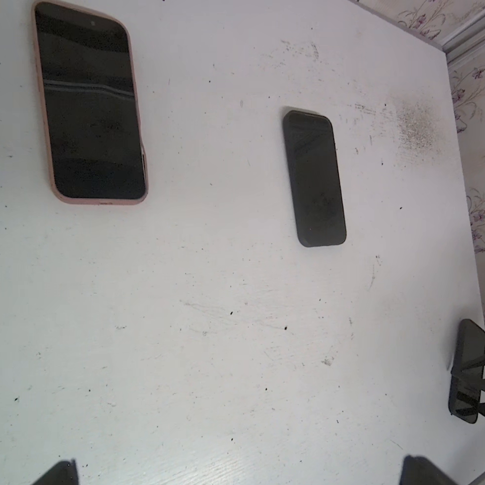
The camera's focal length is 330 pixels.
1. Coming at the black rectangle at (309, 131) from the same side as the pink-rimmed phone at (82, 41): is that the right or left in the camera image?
left
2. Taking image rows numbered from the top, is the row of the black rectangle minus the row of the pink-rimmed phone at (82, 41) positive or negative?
positive
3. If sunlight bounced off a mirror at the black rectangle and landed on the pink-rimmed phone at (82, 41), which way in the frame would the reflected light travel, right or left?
left
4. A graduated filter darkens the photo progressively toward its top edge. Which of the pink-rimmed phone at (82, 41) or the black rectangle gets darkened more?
the pink-rimmed phone
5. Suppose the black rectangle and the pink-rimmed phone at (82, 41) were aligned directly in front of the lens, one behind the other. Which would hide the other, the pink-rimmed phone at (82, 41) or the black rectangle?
the pink-rimmed phone
